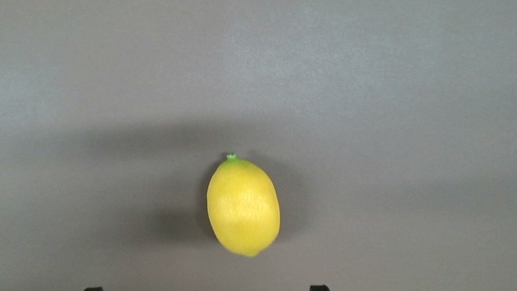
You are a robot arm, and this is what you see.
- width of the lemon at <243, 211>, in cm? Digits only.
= 5.8
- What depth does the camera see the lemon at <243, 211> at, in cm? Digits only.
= 27.2
